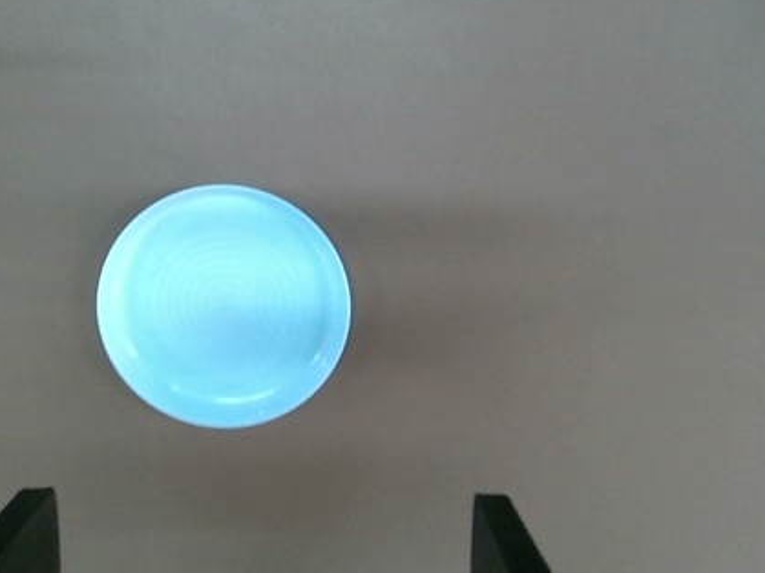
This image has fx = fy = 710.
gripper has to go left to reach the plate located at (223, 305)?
Yes.
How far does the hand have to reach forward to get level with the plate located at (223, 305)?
37 cm.
